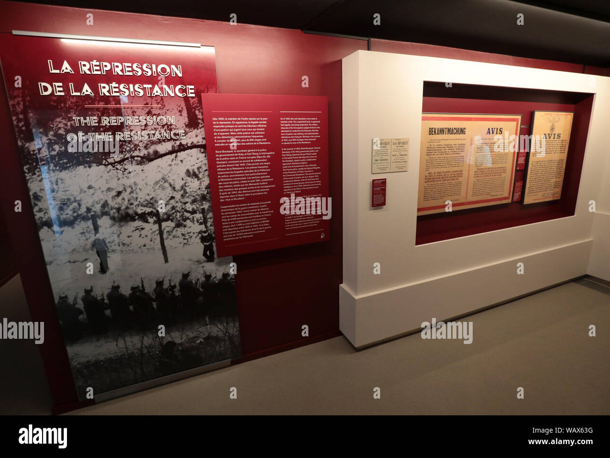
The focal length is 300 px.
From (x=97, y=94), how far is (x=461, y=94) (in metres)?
3.05

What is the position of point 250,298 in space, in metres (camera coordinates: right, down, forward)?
(-0.47, 0.59, 2.60)

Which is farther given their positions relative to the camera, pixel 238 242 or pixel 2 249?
pixel 2 249

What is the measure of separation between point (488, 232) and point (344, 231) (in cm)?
164

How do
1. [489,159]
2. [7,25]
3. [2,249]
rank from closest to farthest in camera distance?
[7,25], [489,159], [2,249]

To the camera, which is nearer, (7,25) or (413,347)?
(7,25)

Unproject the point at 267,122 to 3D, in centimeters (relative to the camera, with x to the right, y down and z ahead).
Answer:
(-28, -80, 227)

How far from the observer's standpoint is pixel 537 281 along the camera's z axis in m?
3.68

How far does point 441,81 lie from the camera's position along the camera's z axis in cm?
251

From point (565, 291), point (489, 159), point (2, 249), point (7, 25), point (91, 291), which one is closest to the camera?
point (7, 25)

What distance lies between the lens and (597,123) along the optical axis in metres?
3.58

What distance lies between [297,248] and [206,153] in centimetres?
108

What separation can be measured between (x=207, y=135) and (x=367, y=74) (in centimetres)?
126

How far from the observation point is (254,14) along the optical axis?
2.05m

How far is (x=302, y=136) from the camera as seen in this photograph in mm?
2397

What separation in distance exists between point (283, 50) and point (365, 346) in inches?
103

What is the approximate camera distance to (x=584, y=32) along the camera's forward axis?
266cm

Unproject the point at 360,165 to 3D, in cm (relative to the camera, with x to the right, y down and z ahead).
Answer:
(44, -51, 240)

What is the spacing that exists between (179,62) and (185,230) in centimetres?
115

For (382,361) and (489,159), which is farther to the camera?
(489,159)

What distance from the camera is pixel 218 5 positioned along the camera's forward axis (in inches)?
74.4

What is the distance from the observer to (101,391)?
7.52ft

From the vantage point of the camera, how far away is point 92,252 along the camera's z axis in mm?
2082
